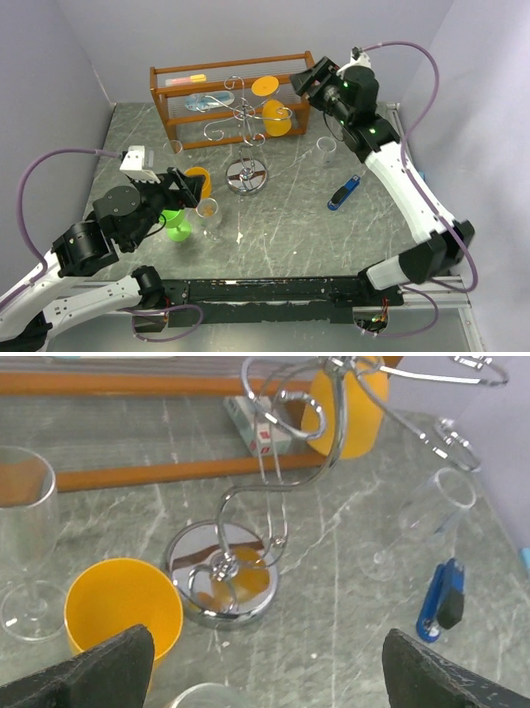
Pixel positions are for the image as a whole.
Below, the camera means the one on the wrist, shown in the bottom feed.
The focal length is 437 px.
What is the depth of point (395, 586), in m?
0.650
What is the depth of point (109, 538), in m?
0.512
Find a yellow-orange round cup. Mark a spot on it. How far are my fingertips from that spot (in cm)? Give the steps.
Where the fingertips would meet: at (267, 634), depth: about 14.9 cm
Yellow-orange round cup: at (121, 603), depth: about 35.9 cm
Forward = object depth - fingertip depth = 35.9 - 14.9 = 21.0 cm
Right of the fingertips: about -12.9 cm
Down from the fingertips: about 0.0 cm
Straight-line distance = sqrt(forward^2 + right^2 + down^2) = sqrt(21.0^2 + (-12.9)^2 + 0.0^2) = 24.6 cm
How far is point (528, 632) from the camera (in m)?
0.716
